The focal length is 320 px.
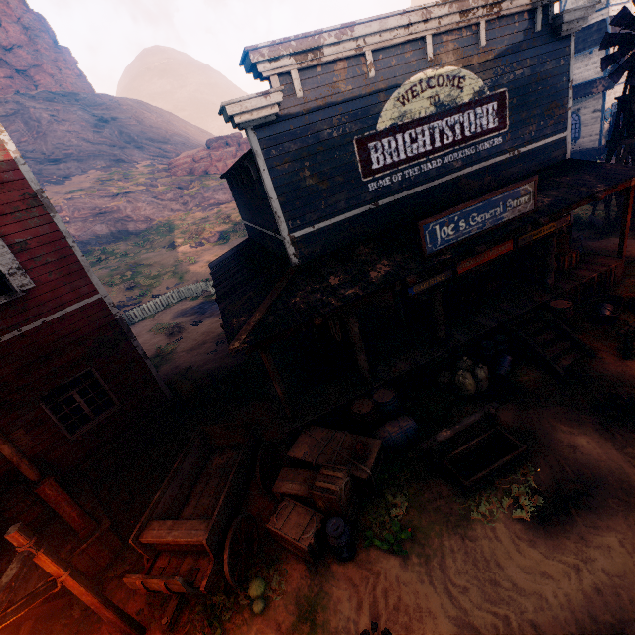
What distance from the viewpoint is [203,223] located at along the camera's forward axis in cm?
3812

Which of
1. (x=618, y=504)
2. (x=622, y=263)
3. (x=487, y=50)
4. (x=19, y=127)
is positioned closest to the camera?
(x=618, y=504)

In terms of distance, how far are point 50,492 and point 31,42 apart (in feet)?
300

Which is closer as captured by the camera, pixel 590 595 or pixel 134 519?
pixel 590 595

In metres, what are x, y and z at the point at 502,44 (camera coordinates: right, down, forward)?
(4.99, -7.37, 8.56)

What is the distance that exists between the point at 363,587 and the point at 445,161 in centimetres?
1027

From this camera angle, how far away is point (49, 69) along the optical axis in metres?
61.3

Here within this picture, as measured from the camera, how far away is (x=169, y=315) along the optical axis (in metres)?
22.9

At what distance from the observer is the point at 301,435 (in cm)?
787

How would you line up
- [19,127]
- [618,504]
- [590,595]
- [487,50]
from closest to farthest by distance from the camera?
[590,595] < [618,504] < [487,50] < [19,127]

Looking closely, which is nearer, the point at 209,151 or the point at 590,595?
the point at 590,595

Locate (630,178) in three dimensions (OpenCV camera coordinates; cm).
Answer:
(853, -380, 866)

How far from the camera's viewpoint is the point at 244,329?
678 cm

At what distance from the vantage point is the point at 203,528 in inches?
222

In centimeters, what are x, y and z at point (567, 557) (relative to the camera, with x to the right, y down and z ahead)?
(398, 383, 507)

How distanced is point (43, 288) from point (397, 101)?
10.2m

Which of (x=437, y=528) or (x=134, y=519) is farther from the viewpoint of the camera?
(x=134, y=519)

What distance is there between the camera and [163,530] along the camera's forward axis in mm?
5840

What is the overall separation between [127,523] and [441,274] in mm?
10066

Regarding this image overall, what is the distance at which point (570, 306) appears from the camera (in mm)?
8984

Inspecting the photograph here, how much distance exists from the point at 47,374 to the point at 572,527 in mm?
11981

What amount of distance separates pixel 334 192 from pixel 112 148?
66034 millimetres

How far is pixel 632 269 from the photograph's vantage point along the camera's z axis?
11000mm
